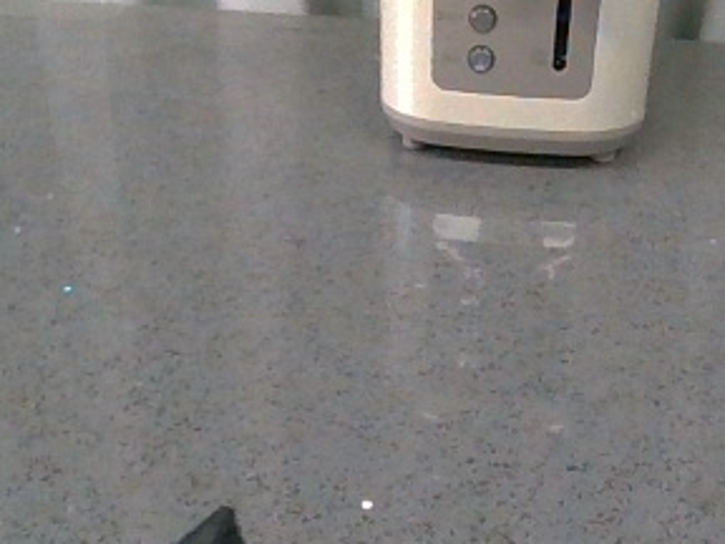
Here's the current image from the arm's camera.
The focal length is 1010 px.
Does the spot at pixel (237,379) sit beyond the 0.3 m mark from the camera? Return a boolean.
True
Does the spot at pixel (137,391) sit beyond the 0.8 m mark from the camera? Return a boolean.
False
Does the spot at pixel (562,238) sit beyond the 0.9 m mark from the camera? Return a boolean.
False
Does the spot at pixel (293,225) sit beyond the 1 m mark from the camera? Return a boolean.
False
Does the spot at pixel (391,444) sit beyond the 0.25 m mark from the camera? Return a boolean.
True
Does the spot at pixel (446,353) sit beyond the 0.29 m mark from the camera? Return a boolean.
True
